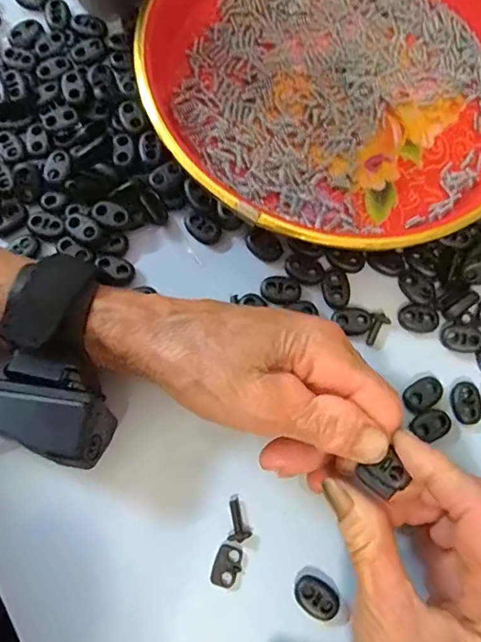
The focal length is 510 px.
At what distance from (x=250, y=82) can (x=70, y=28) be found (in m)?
0.116

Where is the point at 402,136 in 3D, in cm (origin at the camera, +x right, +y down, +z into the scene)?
(9.4, -10.7, 29.1)

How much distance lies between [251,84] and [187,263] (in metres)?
0.109

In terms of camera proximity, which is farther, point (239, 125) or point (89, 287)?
point (239, 125)

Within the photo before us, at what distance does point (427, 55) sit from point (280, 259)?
16.1cm

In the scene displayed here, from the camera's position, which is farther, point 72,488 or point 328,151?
point 328,151

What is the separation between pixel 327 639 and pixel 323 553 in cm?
3.6

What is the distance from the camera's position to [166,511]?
25.2 cm

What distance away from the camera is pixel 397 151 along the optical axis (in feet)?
0.945

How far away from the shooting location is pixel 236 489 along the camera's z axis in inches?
10.03

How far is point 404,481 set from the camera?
0.674 feet

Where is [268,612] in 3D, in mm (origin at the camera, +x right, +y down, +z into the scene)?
(13, 135, 238)

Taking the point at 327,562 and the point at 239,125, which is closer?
the point at 327,562

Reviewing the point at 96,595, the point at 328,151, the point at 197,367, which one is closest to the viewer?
the point at 197,367

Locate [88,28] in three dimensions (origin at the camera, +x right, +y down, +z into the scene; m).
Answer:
(-0.091, -0.177, 0.313)

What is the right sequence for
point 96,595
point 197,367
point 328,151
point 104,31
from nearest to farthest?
point 197,367
point 96,595
point 328,151
point 104,31

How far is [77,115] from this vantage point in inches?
11.50

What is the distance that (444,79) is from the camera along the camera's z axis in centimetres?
30.5

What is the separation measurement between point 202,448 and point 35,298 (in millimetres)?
107

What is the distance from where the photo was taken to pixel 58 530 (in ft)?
0.806

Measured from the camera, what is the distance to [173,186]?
0.284 m

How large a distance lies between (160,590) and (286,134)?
24.0cm

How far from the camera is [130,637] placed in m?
0.236
